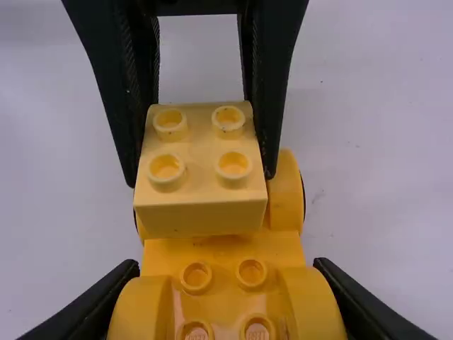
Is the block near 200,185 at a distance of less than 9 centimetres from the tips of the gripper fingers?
Yes.
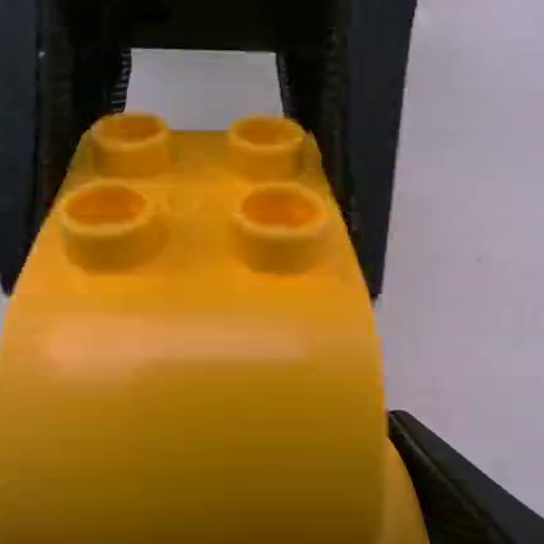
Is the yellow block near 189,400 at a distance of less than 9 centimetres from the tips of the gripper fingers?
Yes.
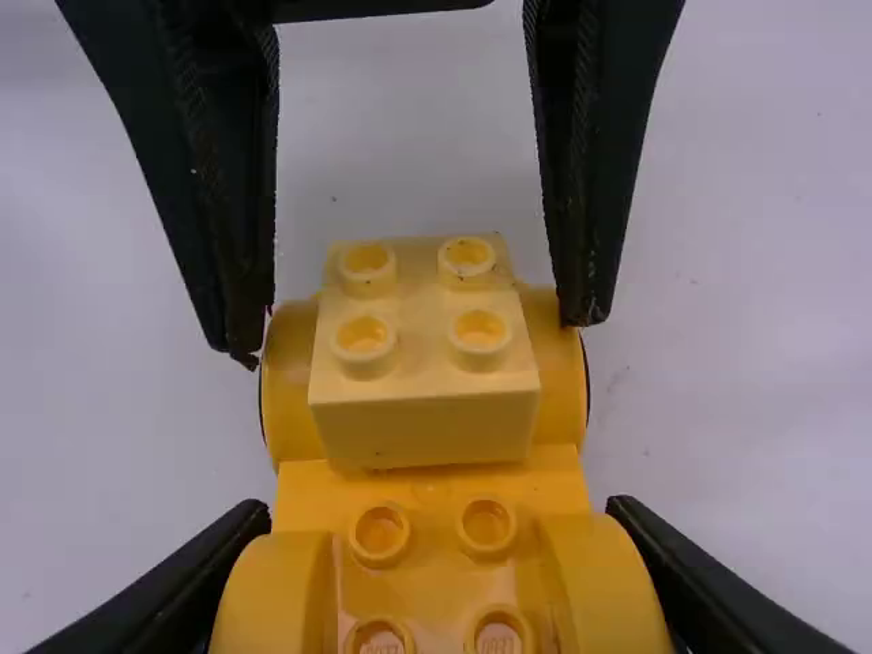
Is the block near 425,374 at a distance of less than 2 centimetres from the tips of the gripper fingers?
No.
